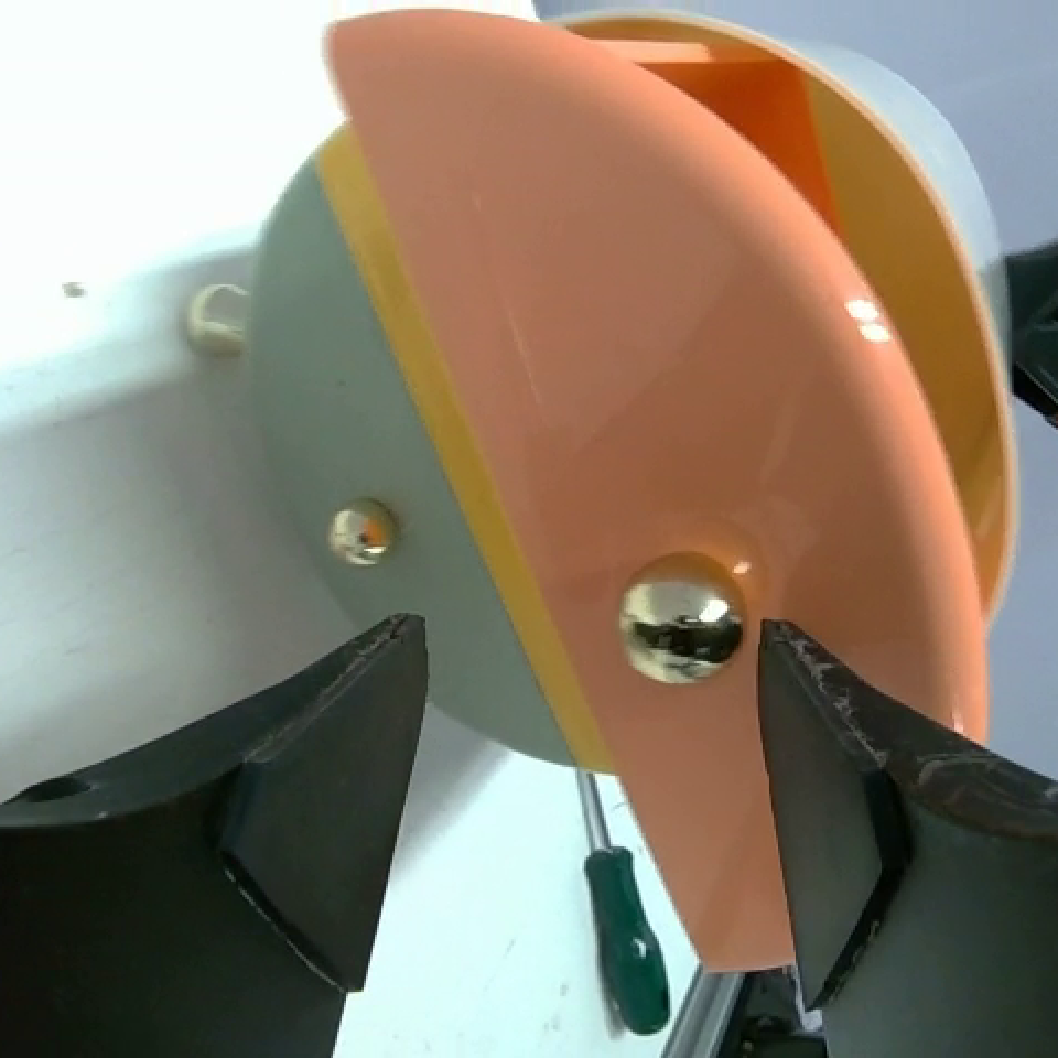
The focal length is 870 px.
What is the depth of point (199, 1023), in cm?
7.6
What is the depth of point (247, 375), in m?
0.290
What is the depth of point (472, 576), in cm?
28.0
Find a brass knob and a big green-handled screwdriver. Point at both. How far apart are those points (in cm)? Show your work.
Brass knob: pixel (684, 607), depth ≈ 14.8 cm
Big green-handled screwdriver: pixel (629, 953), depth ≈ 46.0 cm
Offset in the image plane ≈ 21.0 cm
Depth offset = 46.0 - 14.8 = 31.2 cm
Total distance = √(offset in the image plane² + depth offset²) = √(21.0² + 31.2²) = 37.6 cm
